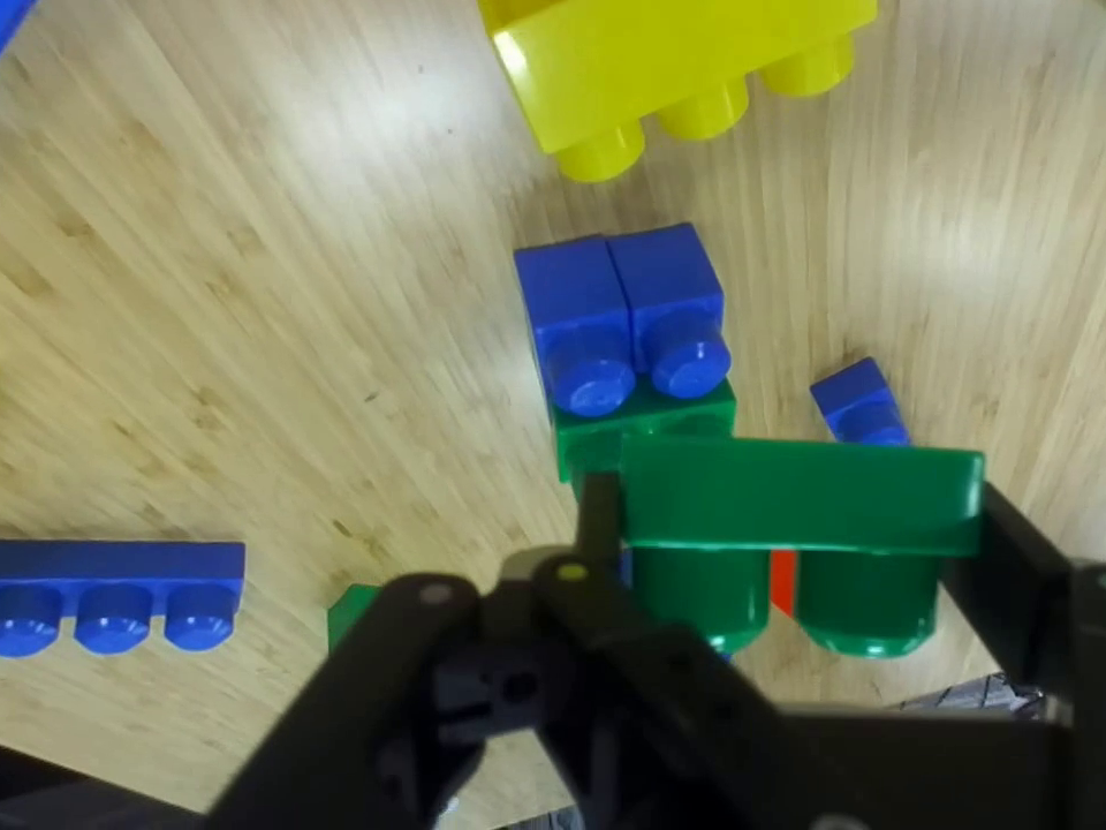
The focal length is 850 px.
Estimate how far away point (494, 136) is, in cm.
25.1
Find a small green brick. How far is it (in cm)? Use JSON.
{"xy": [654, 413], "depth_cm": 28.0}
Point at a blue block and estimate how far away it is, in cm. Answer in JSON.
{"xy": [669, 280], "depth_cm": 27.7}
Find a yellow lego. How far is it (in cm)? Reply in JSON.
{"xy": [613, 61], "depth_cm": 20.8}
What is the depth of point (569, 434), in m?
0.279
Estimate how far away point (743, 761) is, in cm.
7.8
